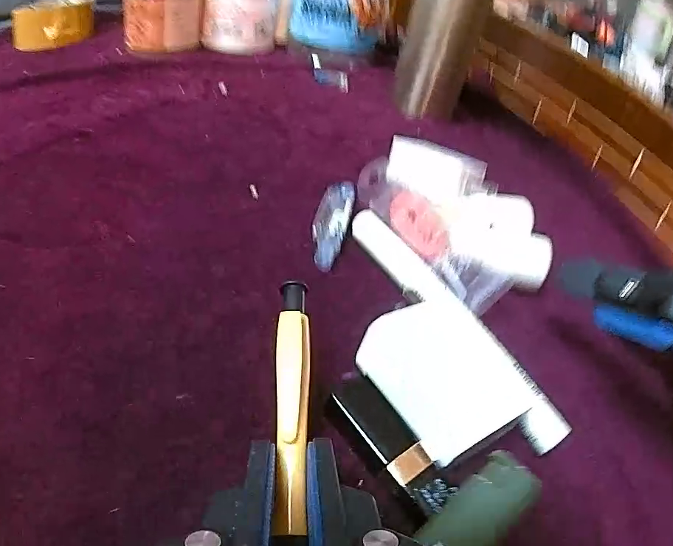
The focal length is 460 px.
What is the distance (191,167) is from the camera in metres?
0.256

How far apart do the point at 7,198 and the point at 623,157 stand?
3.394 ft

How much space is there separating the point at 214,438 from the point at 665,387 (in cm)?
26.4

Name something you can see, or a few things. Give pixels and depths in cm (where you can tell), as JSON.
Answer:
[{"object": "yellow pen", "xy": [292, 373], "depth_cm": 12.7}, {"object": "gold band", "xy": [409, 464]}]

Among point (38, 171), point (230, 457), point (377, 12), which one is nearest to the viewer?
point (230, 457)

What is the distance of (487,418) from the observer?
14.7 centimetres

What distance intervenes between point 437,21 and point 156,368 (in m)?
0.353

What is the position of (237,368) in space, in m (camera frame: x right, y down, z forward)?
(-0.037, 0.035, 0.164)

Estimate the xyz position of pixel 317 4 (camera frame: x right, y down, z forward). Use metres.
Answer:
(-0.011, -0.281, 0.411)

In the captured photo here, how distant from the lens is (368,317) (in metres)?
0.201

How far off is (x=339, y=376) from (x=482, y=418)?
0.189ft

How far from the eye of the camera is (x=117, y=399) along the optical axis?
0.142 m

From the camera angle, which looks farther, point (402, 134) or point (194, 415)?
point (402, 134)

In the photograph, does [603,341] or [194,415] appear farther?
[603,341]

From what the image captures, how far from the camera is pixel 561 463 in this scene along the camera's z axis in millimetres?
168

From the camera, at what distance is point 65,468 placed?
0.118 meters

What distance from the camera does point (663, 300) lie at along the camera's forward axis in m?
0.139

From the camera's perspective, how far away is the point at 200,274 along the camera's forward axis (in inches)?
7.67
